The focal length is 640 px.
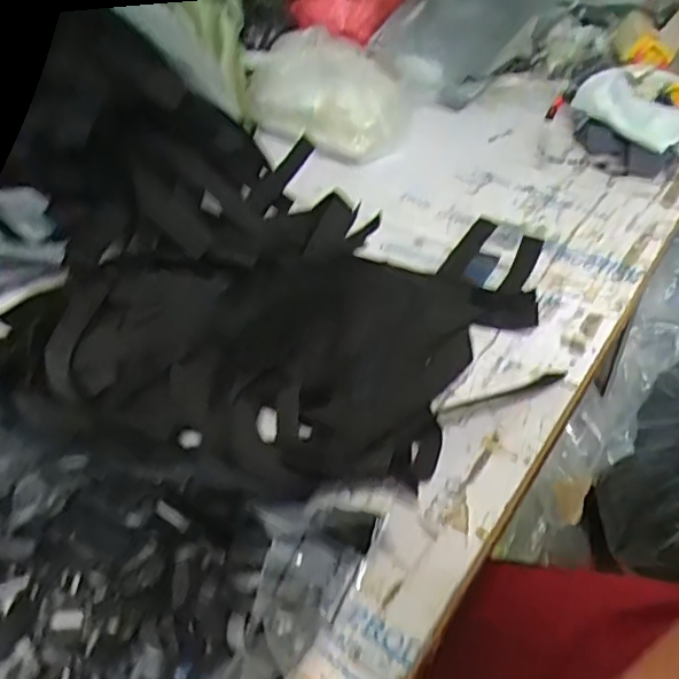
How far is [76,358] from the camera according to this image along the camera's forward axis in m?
0.458

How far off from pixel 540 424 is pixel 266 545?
243 mm

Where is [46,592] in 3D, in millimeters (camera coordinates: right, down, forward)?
(-186, 161, 408)

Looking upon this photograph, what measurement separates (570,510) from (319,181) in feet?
1.769

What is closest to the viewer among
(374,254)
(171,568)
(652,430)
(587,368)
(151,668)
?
(151,668)

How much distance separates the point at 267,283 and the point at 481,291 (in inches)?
7.67

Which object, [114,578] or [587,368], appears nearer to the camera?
[114,578]

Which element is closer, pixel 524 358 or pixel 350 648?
pixel 350 648

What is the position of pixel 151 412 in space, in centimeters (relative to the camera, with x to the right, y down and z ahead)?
(-14.0, 5.4, 47.9)

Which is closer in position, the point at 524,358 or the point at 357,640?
the point at 357,640

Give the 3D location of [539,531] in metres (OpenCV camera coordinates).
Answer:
(0.268, 0.257, 0.859)

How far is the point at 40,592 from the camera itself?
409 mm

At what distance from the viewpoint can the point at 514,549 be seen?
2.865 feet

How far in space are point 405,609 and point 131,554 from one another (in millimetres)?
179

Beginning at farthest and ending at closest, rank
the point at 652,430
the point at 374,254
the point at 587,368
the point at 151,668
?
the point at 652,430 > the point at 374,254 > the point at 587,368 > the point at 151,668

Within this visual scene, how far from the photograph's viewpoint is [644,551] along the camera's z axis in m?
0.862

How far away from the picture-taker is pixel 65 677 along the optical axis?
1.229 ft

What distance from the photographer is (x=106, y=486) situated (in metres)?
0.436

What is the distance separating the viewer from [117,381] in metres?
0.470

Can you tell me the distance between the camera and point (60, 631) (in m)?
0.393

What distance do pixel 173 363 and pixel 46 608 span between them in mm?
185

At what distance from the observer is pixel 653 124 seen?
776 millimetres

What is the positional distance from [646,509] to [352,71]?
0.687m
